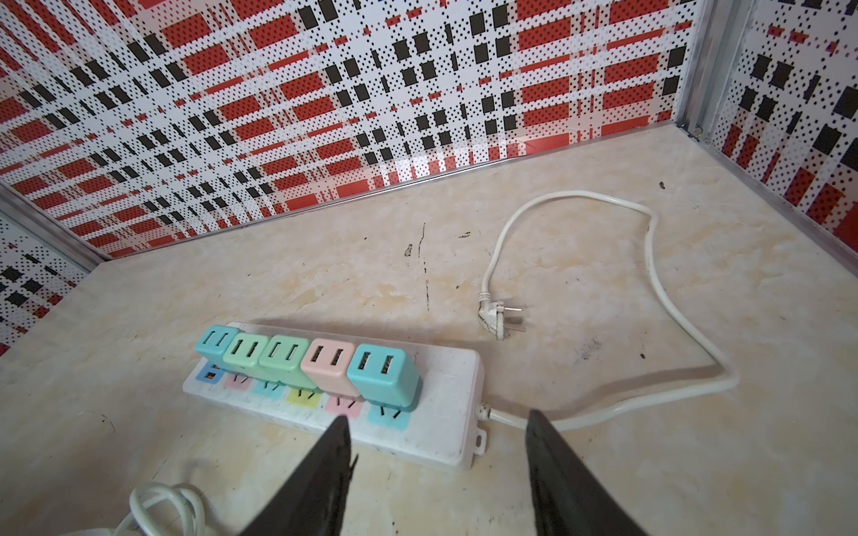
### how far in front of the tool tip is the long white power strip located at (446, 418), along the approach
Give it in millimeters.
Roughly 81mm ahead of the tips.

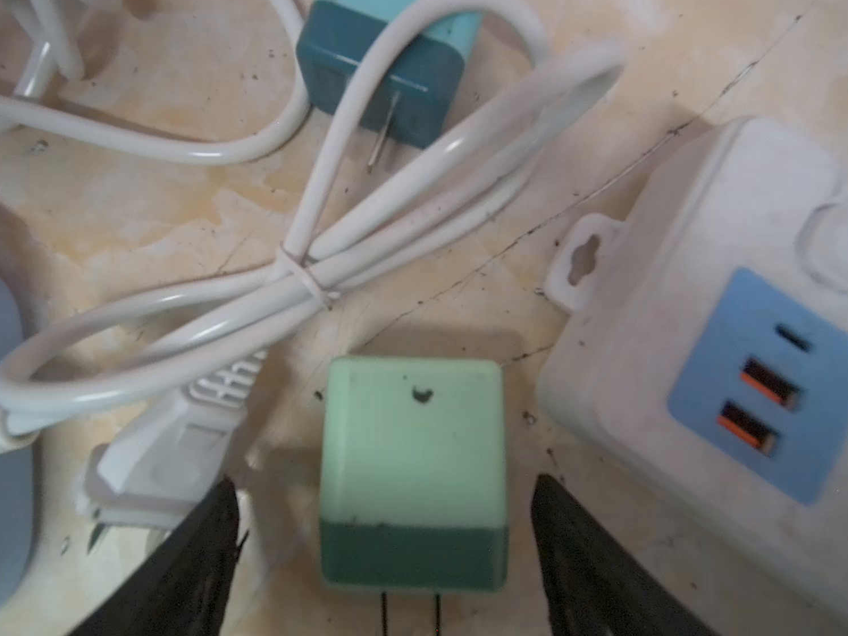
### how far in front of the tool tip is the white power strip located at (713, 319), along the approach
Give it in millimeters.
Roughly 5mm ahead of the tips.

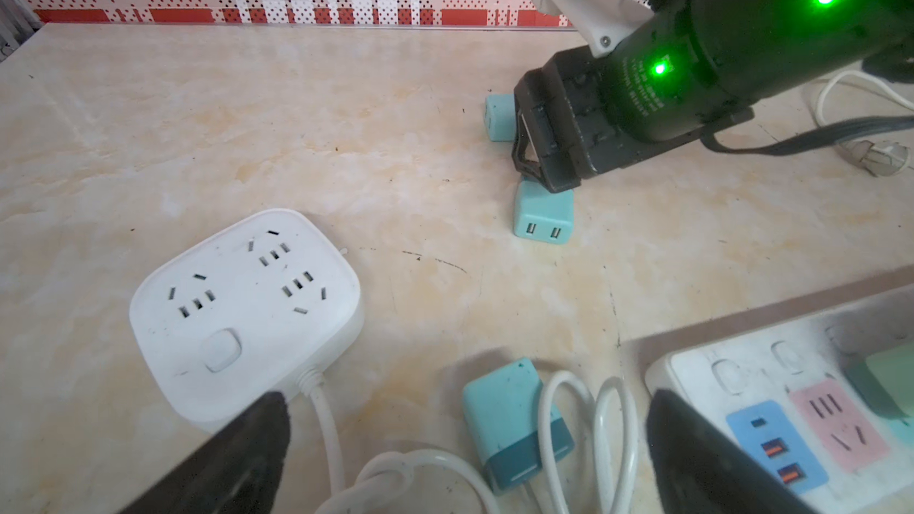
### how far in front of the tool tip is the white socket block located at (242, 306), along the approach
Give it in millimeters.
Roughly 90mm ahead of the tips.

